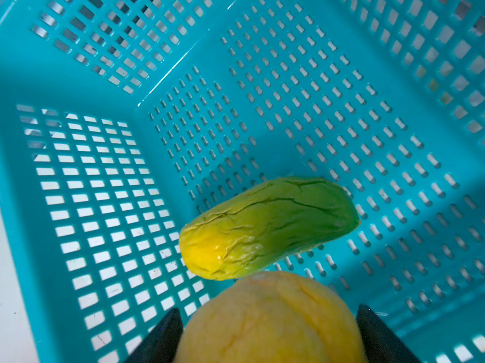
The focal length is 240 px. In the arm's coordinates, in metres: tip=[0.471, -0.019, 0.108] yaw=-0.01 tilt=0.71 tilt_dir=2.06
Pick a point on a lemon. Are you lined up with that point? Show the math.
Lemon: at (269, 339)
Going straight down, the gripper lands at: (261, 318)
Error right in the picture ≈ 0.013 m
Error up in the picture ≈ 0.006 m (measured in the arm's xy plane; from this camera angle, the point appears below the landing spot)
Picture right, in the arm's axes = (cos(yaw), sin(yaw)) = (cos(-0.01), sin(-0.01)) = (1.000, -0.010)
Picture up, in the arm's axes = (-sin(yaw), cos(yaw)) = (0.010, 1.000)
Move = error right × picture right + error up × picture up = 0.013 × (1.000, -0.010) + 0.006 × (0.010, 1.000) = (0.013, 0.006) m
Target = tip + move = (0.471, -0.019) + (0.013, 0.006) = (0.484, -0.013) m
Distance to move = √(0.013² + 0.006²) = 0.014 m
Lined up (within 0.02 m)? 0.014 < 0.02, so yes
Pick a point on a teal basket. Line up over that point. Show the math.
Teal basket: at (434, 143)
Going straight down, the gripper lands at: (261, 318)
Error right in the picture ≈ 0.084 m
Error up in the picture ≈ 0.081 m
Picture right, in the arm's axes = (cos(yaw), sin(yaw)) = (cos(-0.01), sin(-0.01)) = (1.000, -0.010)
Picture up, in the arm's axes = (-sin(yaw), cos(yaw)) = (0.010, 1.000)
Move = error right × picture right + error up × picture up = 0.084 × (1.000, -0.010) + 0.081 × (0.010, 1.000) = (0.085, 0.080) m
Target = tip + move = (0.471, -0.019) + (0.085, 0.080) = (0.556, 0.061) m
Distance to move = √(0.085² + 0.080²) = 0.117 m
Lined up to begin with (within 0.02 m)? 0.117 ≥ 0.02, so no
